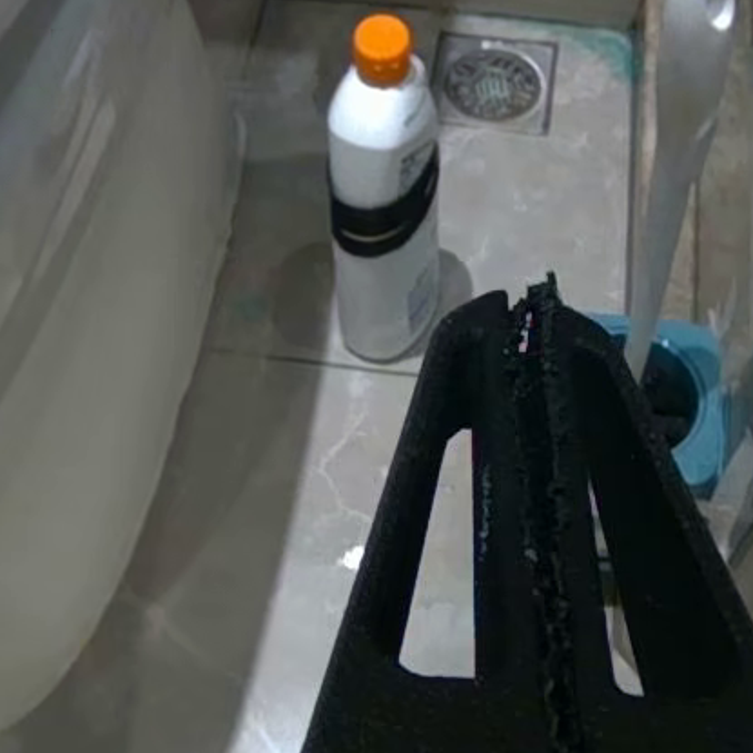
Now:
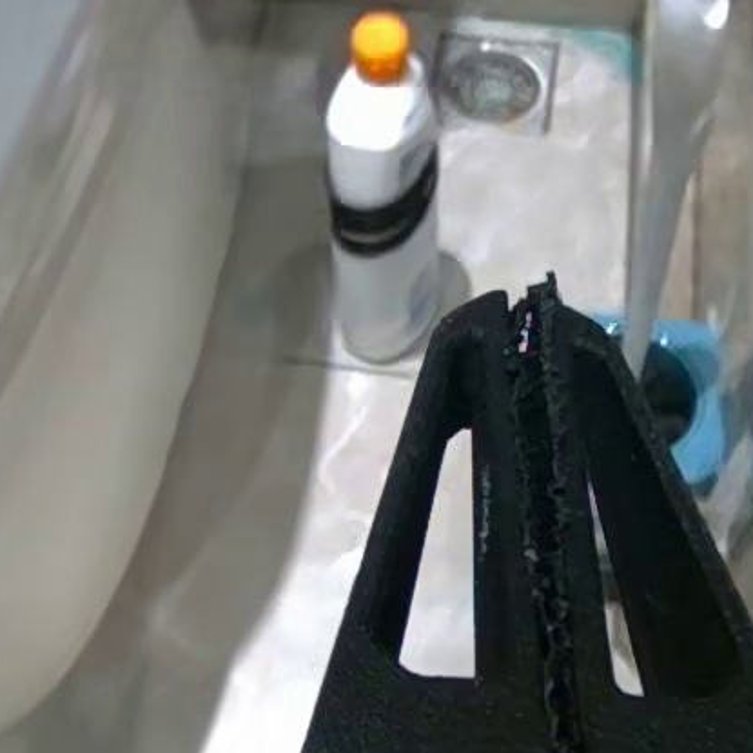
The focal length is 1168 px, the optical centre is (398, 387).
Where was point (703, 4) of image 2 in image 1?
[709, 8]
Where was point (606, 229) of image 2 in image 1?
[607, 230]
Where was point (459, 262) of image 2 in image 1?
[460, 262]
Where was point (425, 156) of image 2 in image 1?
[427, 156]
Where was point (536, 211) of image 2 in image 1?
[537, 211]
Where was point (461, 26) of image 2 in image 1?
[462, 24]
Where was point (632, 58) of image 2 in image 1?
[633, 58]
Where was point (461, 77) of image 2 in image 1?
[461, 75]
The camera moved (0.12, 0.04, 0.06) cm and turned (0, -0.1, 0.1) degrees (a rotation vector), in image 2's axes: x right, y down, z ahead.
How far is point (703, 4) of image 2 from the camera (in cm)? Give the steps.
Same point in image 1: (709, 8)
Lens distortion: small
With the camera's turn undone = (709, 8) rotated by (0, 0.1, -0.1) degrees = (711, 7)
Parallax in x = 711 − 703 = 8 px, too small to triangulate
Depth ≈ 39.7 cm
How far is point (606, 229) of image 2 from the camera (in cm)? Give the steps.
Same point in image 1: (607, 230)
Lens distortion: small
With the camera's turn undone = (607, 230) rotated by (0, 0.1, -0.1) degrees = (609, 230)
Parallax in x = 609 − 606 = 3 px, too small to triangulate
Depth ≈ 90.0 cm
